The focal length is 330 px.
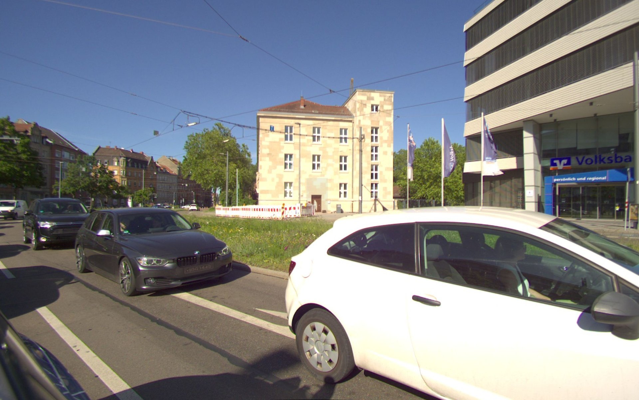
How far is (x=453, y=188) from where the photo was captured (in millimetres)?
64479

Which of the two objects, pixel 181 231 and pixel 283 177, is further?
pixel 283 177

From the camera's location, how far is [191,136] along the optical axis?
222 ft

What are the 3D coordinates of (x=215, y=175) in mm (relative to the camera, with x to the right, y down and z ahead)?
(-18651, -4273, 62716)

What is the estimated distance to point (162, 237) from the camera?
19.0 ft

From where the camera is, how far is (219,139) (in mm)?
64525

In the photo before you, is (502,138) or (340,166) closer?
(502,138)

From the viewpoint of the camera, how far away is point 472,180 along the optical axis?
37.6m

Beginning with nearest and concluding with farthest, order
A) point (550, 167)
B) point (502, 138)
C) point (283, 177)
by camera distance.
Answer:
point (550, 167), point (502, 138), point (283, 177)

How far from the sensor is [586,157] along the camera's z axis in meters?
27.2

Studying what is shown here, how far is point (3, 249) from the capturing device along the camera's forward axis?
37.3 ft

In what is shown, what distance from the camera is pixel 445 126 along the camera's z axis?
2317 centimetres

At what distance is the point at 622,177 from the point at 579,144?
4.78 meters

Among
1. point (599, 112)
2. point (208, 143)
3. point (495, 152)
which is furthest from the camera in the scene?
point (208, 143)

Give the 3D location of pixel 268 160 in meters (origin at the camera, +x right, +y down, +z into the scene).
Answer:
(-5.76, -4.63, 41.72)

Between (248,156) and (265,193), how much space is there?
29570 mm

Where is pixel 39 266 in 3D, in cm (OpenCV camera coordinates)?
(-671, 160, 811)

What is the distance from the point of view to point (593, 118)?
27.0 m

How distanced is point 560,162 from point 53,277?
1350 inches

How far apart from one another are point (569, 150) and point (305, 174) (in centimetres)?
2692

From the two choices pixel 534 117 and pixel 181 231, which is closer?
pixel 181 231

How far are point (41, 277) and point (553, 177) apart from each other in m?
32.0

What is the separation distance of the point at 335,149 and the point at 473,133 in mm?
16435
